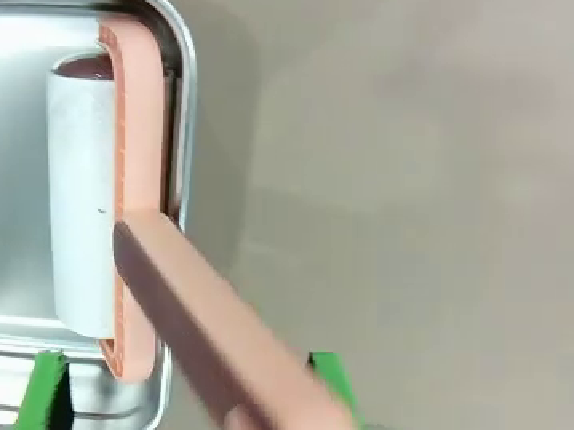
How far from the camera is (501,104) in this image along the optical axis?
0.248 metres

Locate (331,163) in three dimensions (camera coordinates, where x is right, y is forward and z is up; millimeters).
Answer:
(19, 248, 22)

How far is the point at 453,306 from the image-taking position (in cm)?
28.6

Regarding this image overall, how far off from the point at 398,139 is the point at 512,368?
157 mm

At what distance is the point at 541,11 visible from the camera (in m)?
0.234

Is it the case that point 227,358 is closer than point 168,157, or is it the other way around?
point 227,358

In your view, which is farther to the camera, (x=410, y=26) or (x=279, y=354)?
(x=410, y=26)

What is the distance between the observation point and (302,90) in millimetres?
234

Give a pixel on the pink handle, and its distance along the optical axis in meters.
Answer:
(231, 360), 0.123 meters

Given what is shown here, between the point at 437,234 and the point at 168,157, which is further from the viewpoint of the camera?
the point at 437,234

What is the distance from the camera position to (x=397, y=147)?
0.818 ft

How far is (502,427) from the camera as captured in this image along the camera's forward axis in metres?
0.329

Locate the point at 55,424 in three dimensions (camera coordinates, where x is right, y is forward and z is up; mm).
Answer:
(-49, 111, -45)

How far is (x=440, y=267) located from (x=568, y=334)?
4.12 inches

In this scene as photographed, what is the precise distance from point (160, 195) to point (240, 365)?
3.24 inches

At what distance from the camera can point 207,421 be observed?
294mm

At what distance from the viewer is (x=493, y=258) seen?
27.8cm

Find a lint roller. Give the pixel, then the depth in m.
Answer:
(106, 227), 0.196 m

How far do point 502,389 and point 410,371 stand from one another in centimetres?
6.6
